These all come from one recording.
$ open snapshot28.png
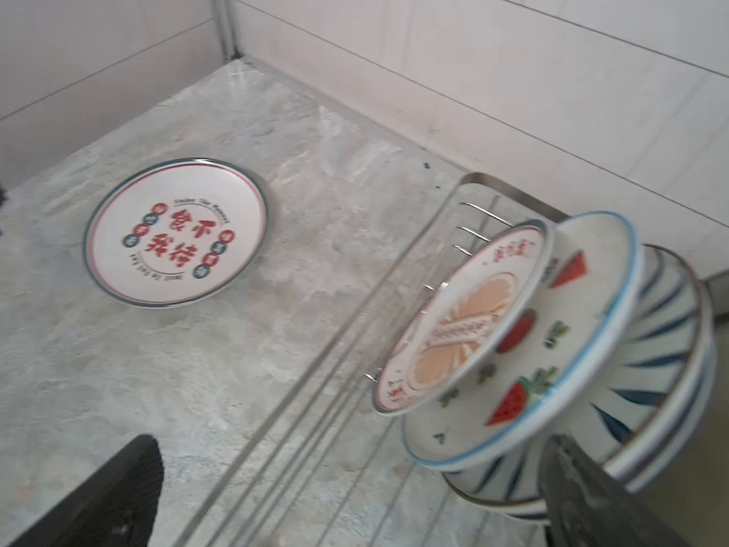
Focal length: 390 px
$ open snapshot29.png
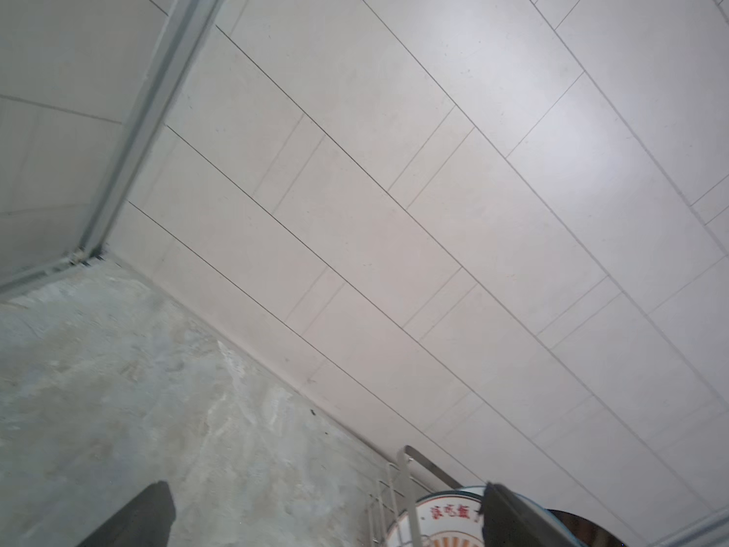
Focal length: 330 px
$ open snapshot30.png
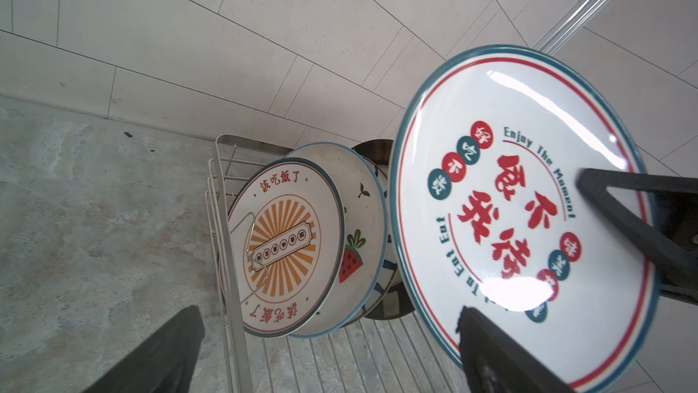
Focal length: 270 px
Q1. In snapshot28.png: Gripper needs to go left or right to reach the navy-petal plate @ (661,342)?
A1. right

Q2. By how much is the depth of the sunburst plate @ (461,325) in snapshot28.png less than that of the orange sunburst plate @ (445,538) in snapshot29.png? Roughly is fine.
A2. 3 inches

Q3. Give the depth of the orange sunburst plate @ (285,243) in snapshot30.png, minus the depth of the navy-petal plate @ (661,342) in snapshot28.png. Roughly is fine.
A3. 4 inches

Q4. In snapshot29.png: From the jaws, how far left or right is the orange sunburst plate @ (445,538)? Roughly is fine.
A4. right by 6 inches

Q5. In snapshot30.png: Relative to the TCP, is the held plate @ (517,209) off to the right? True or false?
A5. true

